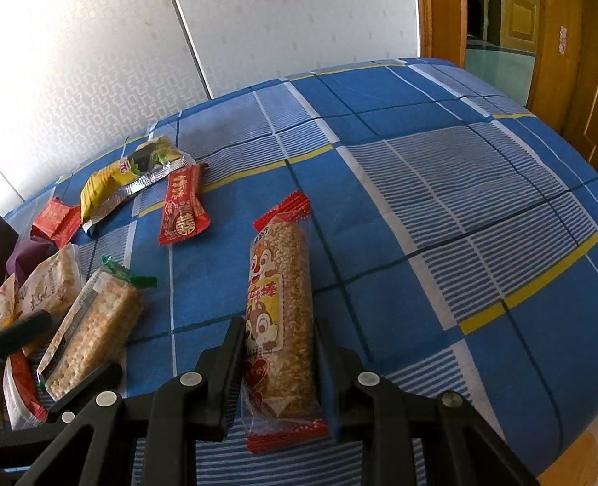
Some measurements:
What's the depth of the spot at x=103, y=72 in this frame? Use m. 0.264 metres.
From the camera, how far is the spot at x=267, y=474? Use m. 0.088 metres.
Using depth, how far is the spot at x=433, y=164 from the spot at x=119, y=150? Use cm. 34.5 centimetres.
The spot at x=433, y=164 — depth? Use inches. 7.4 inches.
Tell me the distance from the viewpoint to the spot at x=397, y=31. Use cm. 35.6 centimetres.
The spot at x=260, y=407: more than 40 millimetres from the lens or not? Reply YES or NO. YES.
